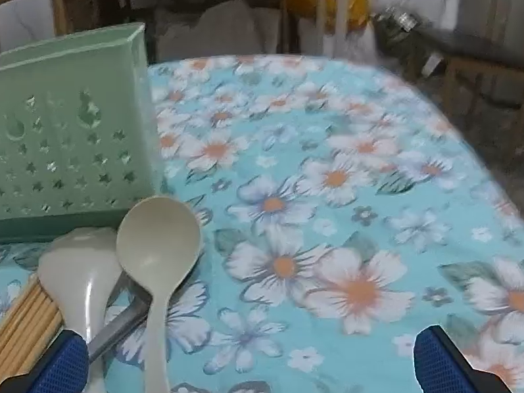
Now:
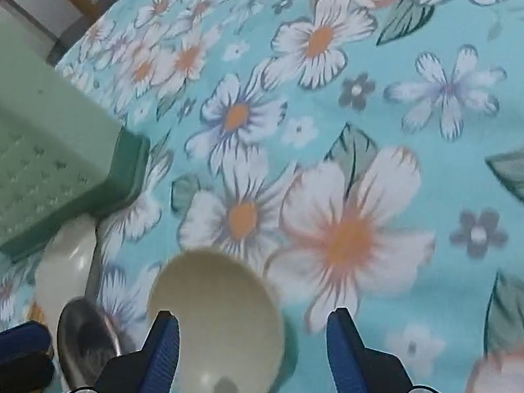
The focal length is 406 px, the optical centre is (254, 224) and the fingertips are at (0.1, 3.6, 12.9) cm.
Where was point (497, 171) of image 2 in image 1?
[445, 271]
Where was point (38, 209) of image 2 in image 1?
[65, 205]
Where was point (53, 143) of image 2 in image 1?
[141, 157]
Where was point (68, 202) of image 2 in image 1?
[101, 211]
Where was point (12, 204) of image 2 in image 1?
[46, 187]
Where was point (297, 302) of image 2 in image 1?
[331, 318]
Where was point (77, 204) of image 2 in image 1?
[108, 216]
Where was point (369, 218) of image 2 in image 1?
[375, 282]
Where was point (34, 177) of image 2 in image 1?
[93, 175]
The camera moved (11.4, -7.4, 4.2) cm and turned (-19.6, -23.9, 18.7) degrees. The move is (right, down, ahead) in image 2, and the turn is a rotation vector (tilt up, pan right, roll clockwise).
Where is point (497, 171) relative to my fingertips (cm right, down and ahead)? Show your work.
Same point in image 1: (445, 271)
Lens distortion: noticeable, but triangulation still works here
Corrected for the turn = (445, 271) rotated by (19.6, 23.9, -18.7) degrees = (723, -11)
Disparity in x = 723 − 497 = 226 px
Pixels from centre = 723 − 254 = 469 px
Depth = (focal length × move right − pixels from centre × move ahead) / disparity = (406 × 11.4 − 469 × 4.2) / 226 = (4628.4 − 1969.8) / 226 = 2658.6 / 226 = 11.8 cm
Right of the camera ≈ 8.2 cm
Down from the camera ≈ -1.8 cm
Offset = (right, down, depth) − fingertips = (8.2, -1.8, 11.8) − (0.1, 3.6, 12.9) = (8.1, -5.4, -1.1) cm
Between the fingers? no
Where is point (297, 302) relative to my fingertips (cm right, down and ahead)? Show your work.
Same point in image 1: (331, 318)
Lens distortion: small
Corrected for the turn = (331, 318) rotated by (19.6, 23.9, -18.7) degrees = (540, 115)
Disparity in x = 540 − 297 = 243 px
Pixels from centre = 540 − 254 = 286 px
Depth = (focal length × move right − pixels from centre × move ahead) / disparity = (406 × 11.4 − 286 × 4.2) / 243 = (4628.4 − 1201.2) / 243 = 3427.2 / 243 = 14.1 cm
Right of the camera = (x − centre x) × depth / focal length = (297 − 254) × 14.1 / 406 = 1.5 cm
Down from the camera = (y − centre y) × depth / focal length = (302 − 224) × 14.1 / 406 = 2.7 cm
Offset = (right, down, depth) − fingertips = (1.5, 2.7, 14.1) − (0.1, 3.6, 12.9) = (1.4, -0.9, 1.2) cm
Between the fingers? maybe
